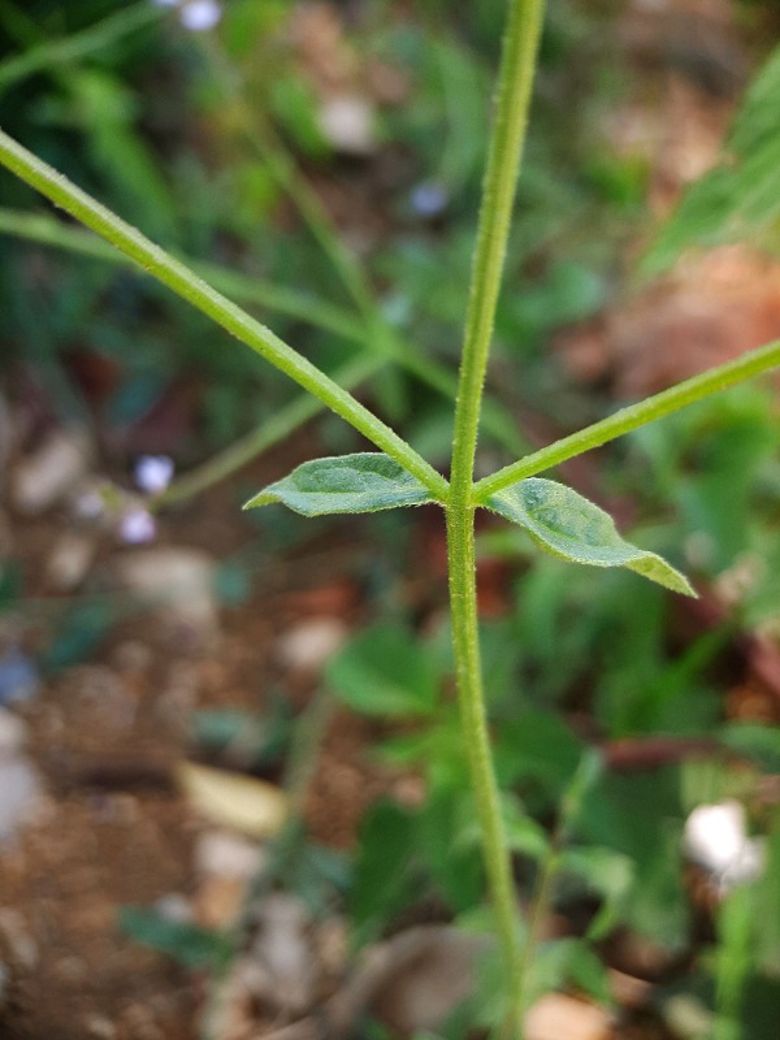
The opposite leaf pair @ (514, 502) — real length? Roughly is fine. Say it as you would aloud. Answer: Two inches
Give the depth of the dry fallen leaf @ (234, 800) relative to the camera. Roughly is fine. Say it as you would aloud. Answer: Thirteen inches
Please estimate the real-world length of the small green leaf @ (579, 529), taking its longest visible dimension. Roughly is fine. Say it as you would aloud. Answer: One inch
